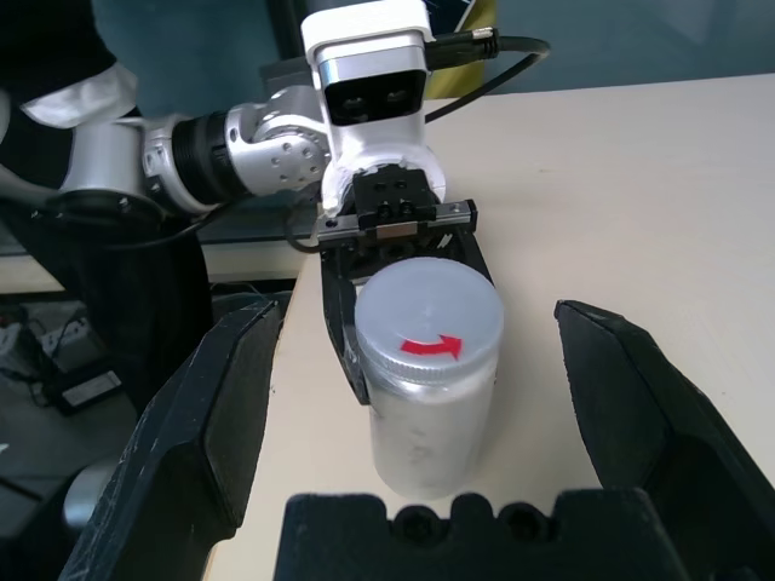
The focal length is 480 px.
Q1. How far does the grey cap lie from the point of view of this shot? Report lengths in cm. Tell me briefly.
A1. The depth at the grey cap is 15.4 cm.

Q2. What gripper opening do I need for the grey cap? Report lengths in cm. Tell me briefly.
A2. Measured across, the grey cap comes to 4.7 cm.

